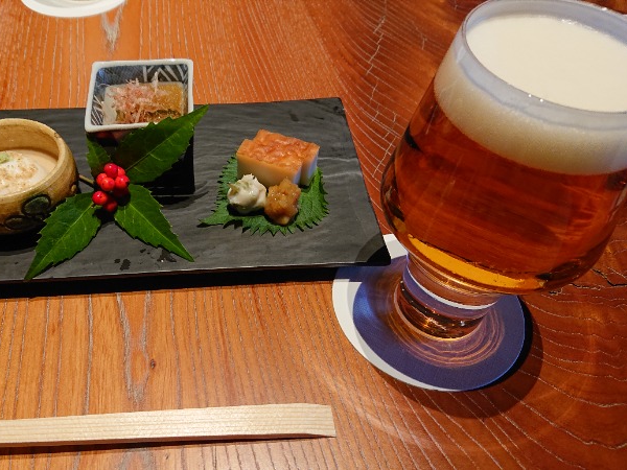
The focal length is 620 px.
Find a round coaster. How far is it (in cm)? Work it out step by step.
Position in the image: (422, 349)
Edges: (332, 299), (512, 366)
Size in pixels = sqrt((512 - 332)^2 + (366 - 299)^2) = 192 px
Real size ≈ 8.9 cm
Distance = focal length * real size / size in pixels = 620 * 8.9 / 192 = 28.7 cm
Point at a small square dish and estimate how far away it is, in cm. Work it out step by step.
Position in the image: (137, 94)
Edges: (86, 110), (192, 77)
Size in pixels = sqrt((192 - 86)^2 + (110 - 77)^2) = 111 px
Real size ≈ 6.4 cm
Distance = focal length * real size / size in pixels = 620 * 6.4 / 111 = 35.7 cm
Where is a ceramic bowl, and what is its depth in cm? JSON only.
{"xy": [12, 203], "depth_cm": 30.7}
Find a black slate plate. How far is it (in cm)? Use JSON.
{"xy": [112, 249], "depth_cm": 32.1}
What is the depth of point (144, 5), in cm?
48.9
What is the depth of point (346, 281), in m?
0.31
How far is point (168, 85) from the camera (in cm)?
36.3
